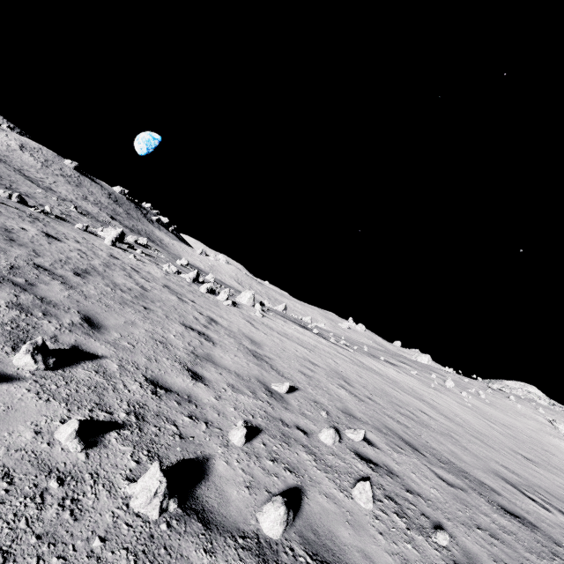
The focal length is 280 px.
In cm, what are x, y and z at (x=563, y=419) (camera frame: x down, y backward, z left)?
(1225, -2522, -2518)

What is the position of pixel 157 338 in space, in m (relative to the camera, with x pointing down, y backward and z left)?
(1.31, -6.51, 2.88)

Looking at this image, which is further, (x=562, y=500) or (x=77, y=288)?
(x=562, y=500)

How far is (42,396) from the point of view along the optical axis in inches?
124

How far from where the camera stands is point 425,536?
13.2ft

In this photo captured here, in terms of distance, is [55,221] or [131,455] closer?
[131,455]

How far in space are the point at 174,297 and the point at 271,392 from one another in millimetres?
7175

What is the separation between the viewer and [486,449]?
444 inches

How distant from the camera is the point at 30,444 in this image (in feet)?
8.31

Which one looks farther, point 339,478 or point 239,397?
point 239,397

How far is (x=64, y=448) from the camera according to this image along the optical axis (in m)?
2.65

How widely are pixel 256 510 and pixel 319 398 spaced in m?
4.99

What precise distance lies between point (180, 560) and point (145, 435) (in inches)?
56.2

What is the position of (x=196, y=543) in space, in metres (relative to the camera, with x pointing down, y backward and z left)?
(2.21, -2.39, 0.72)

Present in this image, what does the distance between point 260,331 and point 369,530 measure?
978 cm

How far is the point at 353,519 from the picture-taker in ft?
11.9

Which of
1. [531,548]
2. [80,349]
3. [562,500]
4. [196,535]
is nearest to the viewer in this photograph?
[196,535]

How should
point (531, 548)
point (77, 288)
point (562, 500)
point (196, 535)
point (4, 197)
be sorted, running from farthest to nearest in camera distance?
point (4, 197)
point (562, 500)
point (77, 288)
point (531, 548)
point (196, 535)

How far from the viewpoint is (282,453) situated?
433 centimetres

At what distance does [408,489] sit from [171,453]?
444cm

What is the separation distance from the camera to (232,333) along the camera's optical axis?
10367mm

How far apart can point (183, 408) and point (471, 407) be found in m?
20.5

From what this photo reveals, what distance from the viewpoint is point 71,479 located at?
2404mm
